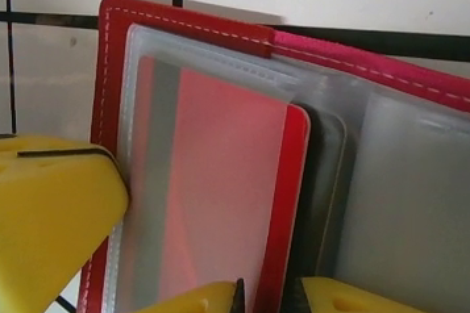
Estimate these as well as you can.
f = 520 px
The gripper's remaining advance to be level with the glossy credit card near <213, 188> is 24 millimeters.
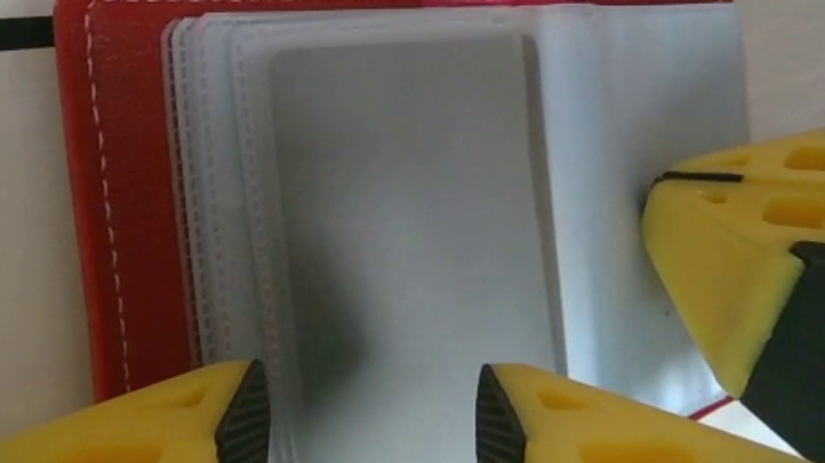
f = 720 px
The gripper's remaining advance to be level with the pale grey credit card near <402, 222> is 24 millimeters.
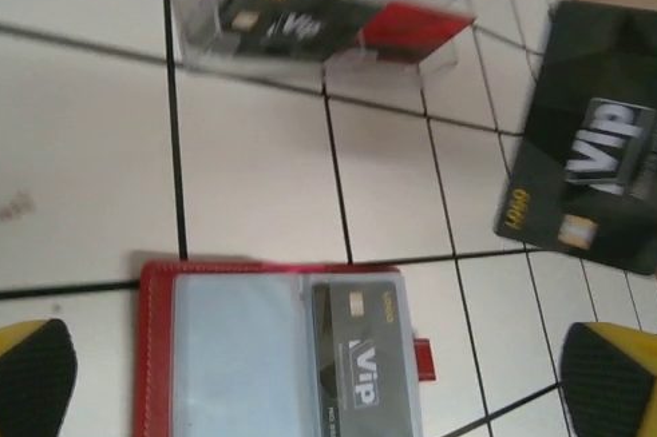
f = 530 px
The gripper's remaining advance to be level with the dark card near <620, 171> is 76 millimeters.
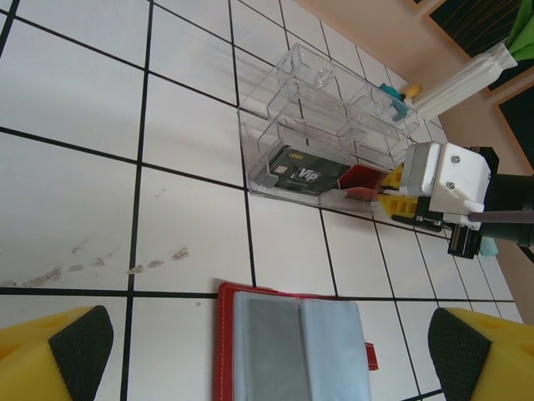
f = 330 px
The gripper's remaining advance to be level with the darker grey credit card near <271, 334> is 113 millimeters.
